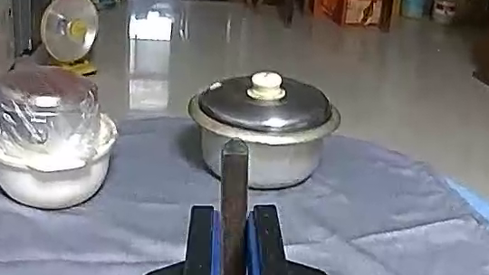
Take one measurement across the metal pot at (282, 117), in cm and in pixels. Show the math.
Real size ≈ 19.9 cm
Edges: (190, 104), (321, 150)
Apparent size = √((321 − 190)² + (150 − 104)²) = 139 px
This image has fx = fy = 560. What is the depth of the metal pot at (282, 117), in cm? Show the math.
Depth = focal length × real size / apparent size = 560 × 19.9 / 139 = 80.2 cm
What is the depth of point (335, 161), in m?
0.883
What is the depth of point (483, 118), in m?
2.745
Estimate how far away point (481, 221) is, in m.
0.720
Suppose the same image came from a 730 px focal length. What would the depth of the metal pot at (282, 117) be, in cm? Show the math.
Depth = focal length × real size / apparent size = 730 × 19.9 / 139 = 104.5 cm
